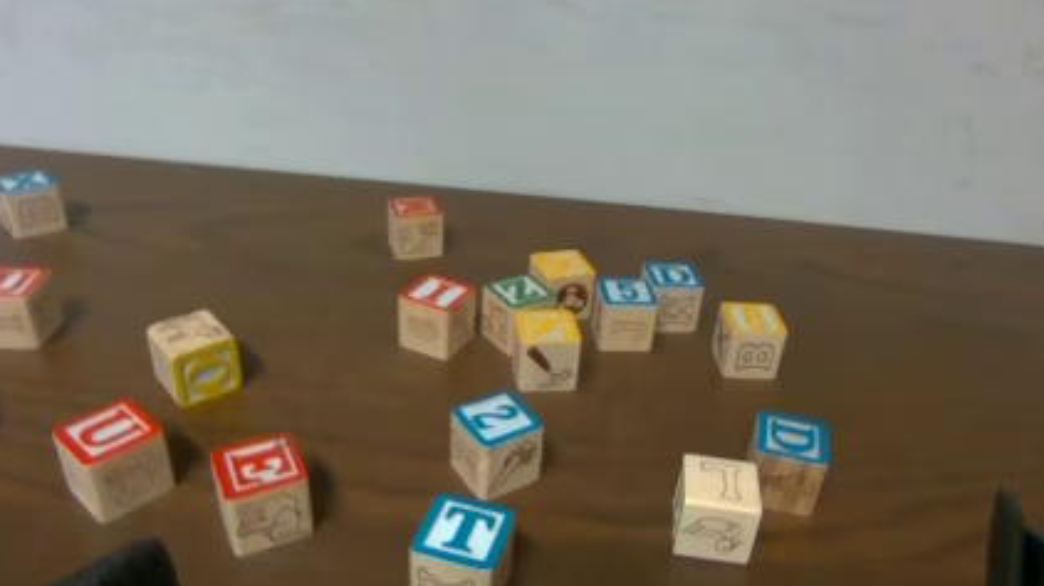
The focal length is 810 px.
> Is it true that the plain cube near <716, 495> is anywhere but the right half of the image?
no
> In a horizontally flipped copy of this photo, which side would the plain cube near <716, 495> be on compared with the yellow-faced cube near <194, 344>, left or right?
left
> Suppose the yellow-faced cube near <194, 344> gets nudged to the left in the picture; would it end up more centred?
no
